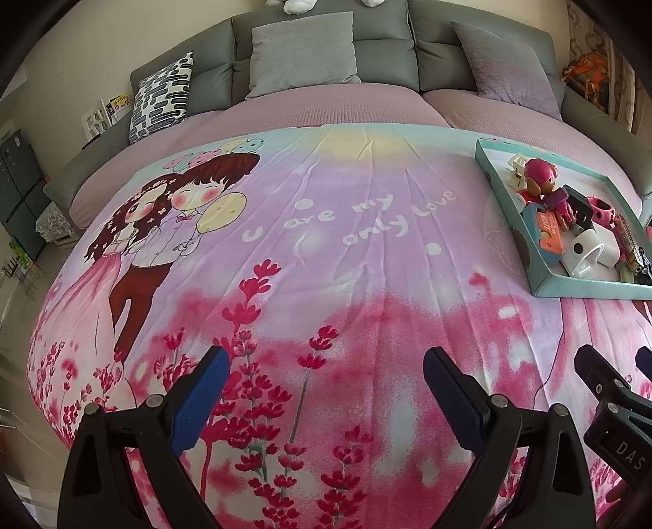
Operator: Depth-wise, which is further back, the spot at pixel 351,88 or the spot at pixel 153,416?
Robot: the spot at pixel 351,88
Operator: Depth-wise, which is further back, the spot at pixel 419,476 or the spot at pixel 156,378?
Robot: the spot at pixel 156,378
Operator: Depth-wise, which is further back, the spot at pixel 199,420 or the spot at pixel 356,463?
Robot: the spot at pixel 356,463
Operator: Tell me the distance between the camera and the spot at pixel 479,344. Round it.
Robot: about 0.14 m
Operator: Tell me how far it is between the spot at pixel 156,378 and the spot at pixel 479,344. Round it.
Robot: about 0.23 m
